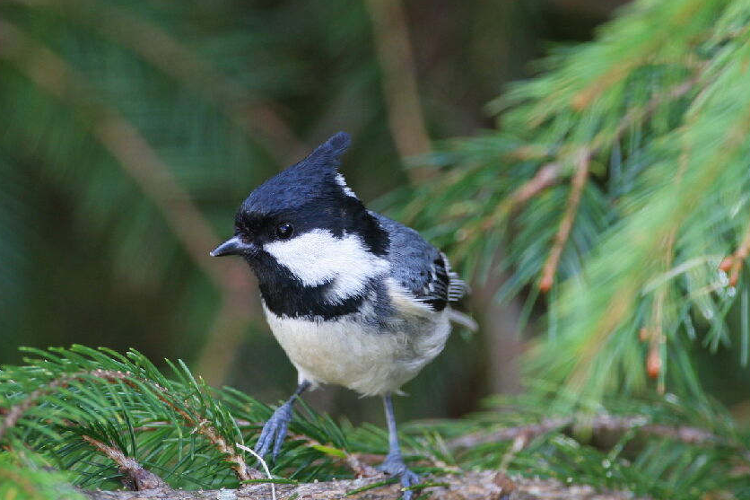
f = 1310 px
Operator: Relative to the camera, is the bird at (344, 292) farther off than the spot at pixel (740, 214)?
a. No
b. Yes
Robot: b
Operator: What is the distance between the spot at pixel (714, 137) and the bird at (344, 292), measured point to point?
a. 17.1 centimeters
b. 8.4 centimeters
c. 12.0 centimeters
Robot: c
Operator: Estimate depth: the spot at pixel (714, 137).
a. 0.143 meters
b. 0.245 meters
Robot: b
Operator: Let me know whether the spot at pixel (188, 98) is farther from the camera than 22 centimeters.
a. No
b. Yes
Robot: b
